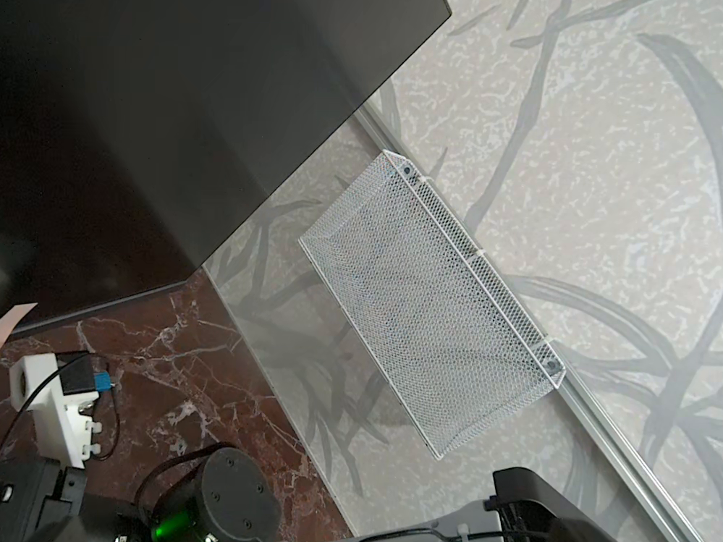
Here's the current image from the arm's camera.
The surface at 433,380 and the surface at 372,100 are 41.5 centimeters apart.
Comparing the surface at 40,317 with the surface at 433,380, the object at greater depth is the surface at 433,380.
Between the surface at 71,319 and the surface at 40,317, the distance is 4.1 centimeters.
Looking at the surface at 443,108 and the surface at 82,507, the camera sits closer to the surface at 82,507.
The estimated depth of the surface at 372,100 from the camera is 77.7 centimeters.
The surface at 251,132 appears at a camera distance of 32.9 centimeters.
The surface at 71,319 lies at roughly 38.1 centimeters from the camera.
A string stretched from the surface at 82,507 to the surface at 251,132 would measure 25.3 centimeters.
